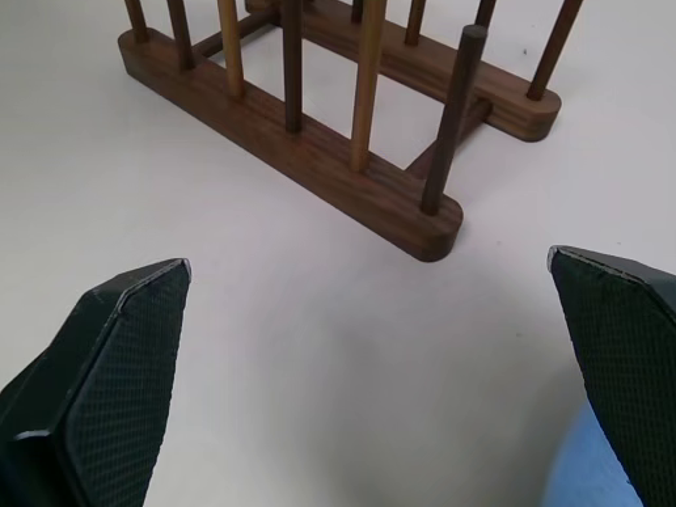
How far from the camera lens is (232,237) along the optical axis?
0.224 m

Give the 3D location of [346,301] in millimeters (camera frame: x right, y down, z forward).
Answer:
(3, 19, 206)

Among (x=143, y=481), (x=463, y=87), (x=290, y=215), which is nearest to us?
(x=143, y=481)

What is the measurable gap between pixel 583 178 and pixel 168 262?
0.216 metres

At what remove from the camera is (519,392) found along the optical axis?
18.4cm

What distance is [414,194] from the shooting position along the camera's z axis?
218mm

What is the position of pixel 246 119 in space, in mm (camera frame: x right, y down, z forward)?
(-43, -64, 243)

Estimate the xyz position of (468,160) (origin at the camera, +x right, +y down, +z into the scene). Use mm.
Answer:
(64, -46, 257)

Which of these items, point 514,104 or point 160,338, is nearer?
point 160,338

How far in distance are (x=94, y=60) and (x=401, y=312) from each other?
0.238 metres

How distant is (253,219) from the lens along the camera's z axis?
9.11 inches

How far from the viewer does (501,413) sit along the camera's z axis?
0.588ft

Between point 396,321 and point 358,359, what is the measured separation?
22 mm

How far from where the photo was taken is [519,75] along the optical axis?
11.77 inches

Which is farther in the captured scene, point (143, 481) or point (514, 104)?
point (514, 104)

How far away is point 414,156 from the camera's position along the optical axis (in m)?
0.258

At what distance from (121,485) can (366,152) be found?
17.1cm

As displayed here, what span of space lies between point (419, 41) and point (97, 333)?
0.277m

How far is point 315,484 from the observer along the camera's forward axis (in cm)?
16.4

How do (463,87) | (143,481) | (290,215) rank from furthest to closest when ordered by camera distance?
(290,215)
(463,87)
(143,481)

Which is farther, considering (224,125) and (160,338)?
(224,125)

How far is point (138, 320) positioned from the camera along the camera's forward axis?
76 mm

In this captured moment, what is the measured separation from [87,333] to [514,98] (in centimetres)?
24.9
